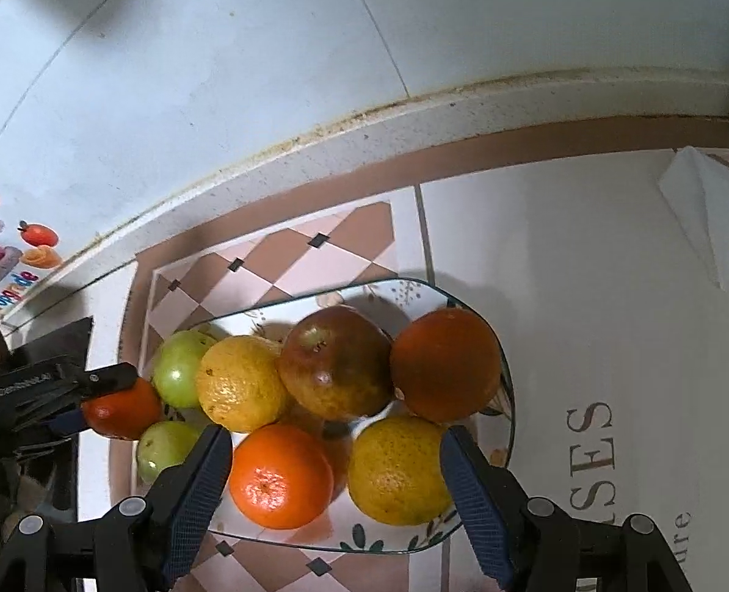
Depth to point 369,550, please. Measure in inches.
Maybe 6.5 in.
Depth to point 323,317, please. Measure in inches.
Maybe 7.5 in.
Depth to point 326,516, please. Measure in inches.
Maybe 7.7 in.
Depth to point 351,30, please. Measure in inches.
Maybe 7.7 in.
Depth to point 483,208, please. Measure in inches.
Maybe 9.8 in.
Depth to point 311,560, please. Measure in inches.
Maybe 7.8 in.
